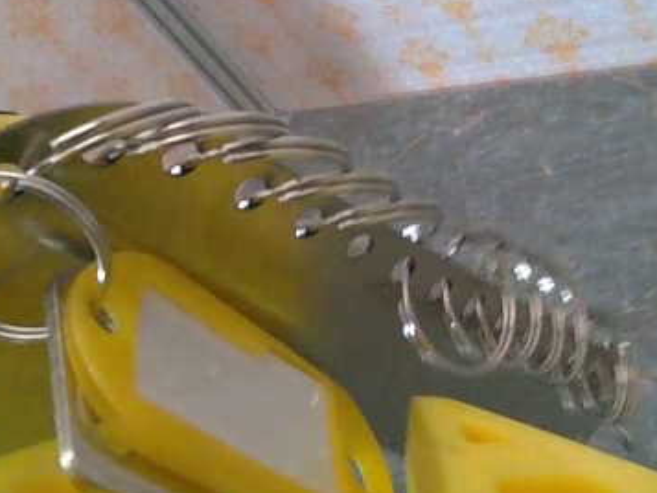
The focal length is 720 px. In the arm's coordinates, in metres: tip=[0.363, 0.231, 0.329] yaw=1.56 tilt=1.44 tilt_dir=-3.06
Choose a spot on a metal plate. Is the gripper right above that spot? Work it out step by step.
Metal plate: at (322, 278)
Where the gripper would land: (313, 430)
Error right in the picture ≈ 0.013 m
Error up in the picture ≈ 0.007 m
Picture right, in the arm's axes = (cos(yaw), sin(yaw)) = (cos(1.56), sin(1.56)) = (0.011, 1.000)
Picture up, in the arm's axes = (-sin(yaw), cos(yaw)) = (-1.000, 0.011)
Move = error right * picture right + error up * picture up = 0.013 * (0.011, 1.000) + 0.007 * (-1.000, 0.011) = (-0.007, 0.013) m
New position = tip + move = (0.363, 0.231) + (-0.007, 0.013) = (0.356, 0.244) m
Distance to move = sqrt((-0.007)^2 + 0.013^2) = 0.015 m
Lined up (within 0.02 m)? 0.015 < 0.02, so yes
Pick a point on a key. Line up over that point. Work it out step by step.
Key: at (214, 411)
Where the gripper would land: (313, 430)
Error right in the picture ≈ 0.006 m (measured parallel to the ground, though from here the point appears left of the landing spot)
Error up in the picture ≈ -0.014 m (measured parallel to the ground, though from here the point appears above the landing spot)
Picture right, in the arm's axes = (cos(yaw), sin(yaw)) = (cos(1.56), sin(1.56)) = (0.011, 1.000)
Picture up, in the arm's axes = (-sin(yaw), cos(yaw)) = (-1.000, 0.011)
Move = error right * picture right + error up * picture up = 0.006 * (0.011, 1.000) + (-0.014) * (-1.000, 0.011) = (0.014, 0.006) m
New position = tip + move = (0.363, 0.231) + (0.014, 0.006) = (0.377, 0.237) m
Distance to move = sqrt(0.014^2 + 0.006^2) = 0.015 m
Lined up before moving (within 0.02 m)? 0.015 < 0.02, so yes
